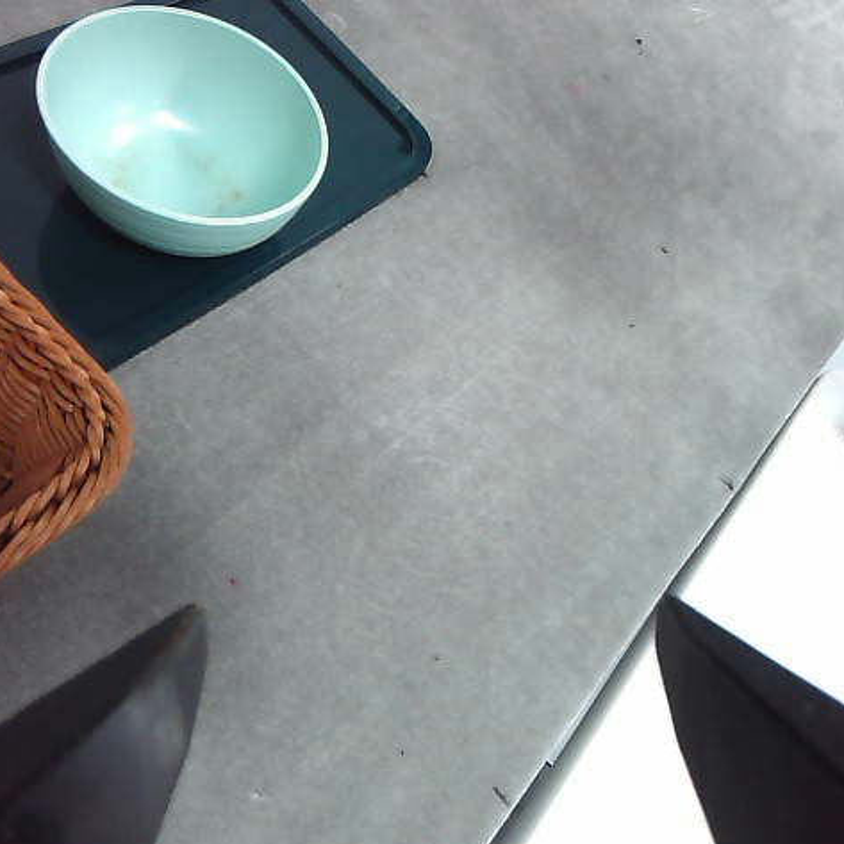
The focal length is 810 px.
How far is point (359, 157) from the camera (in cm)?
45.5
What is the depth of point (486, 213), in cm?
47.9
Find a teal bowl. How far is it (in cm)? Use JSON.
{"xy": [190, 138], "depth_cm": 40.9}
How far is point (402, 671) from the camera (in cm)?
34.3
